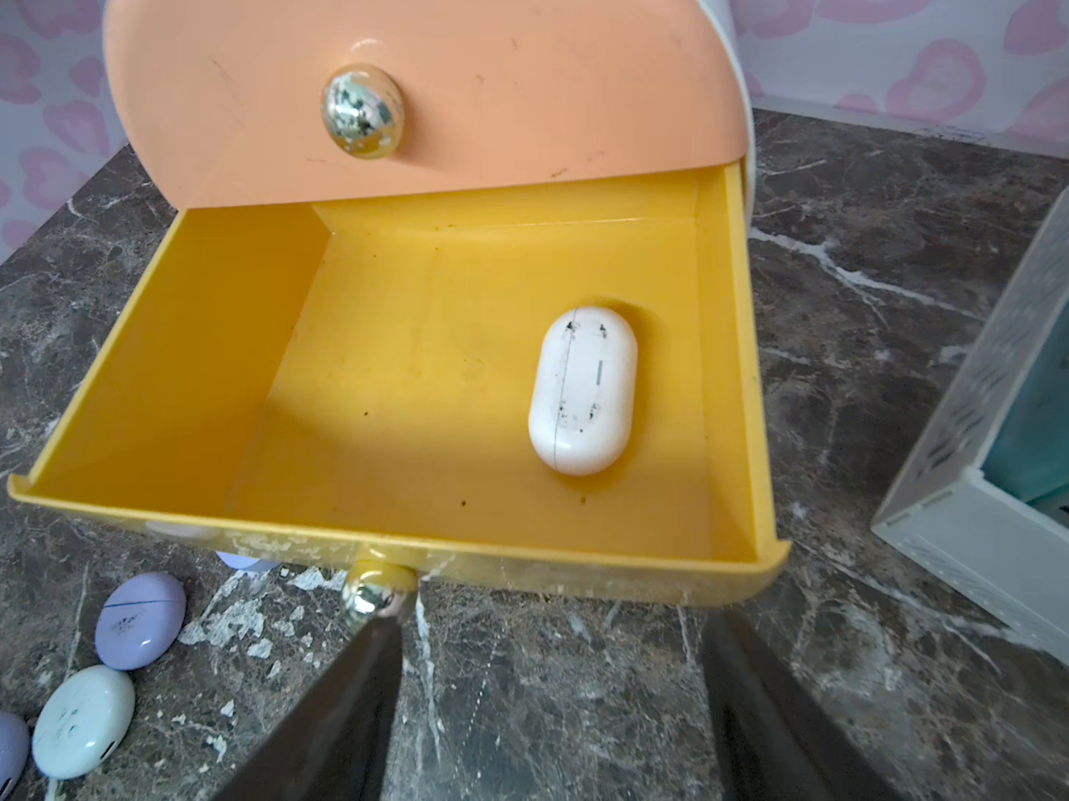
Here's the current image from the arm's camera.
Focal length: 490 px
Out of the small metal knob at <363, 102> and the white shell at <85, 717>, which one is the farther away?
I'd go with the white shell.
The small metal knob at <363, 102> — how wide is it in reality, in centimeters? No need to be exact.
Looks like 2 cm.
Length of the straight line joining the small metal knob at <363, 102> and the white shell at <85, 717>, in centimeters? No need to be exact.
They're about 35 cm apart.
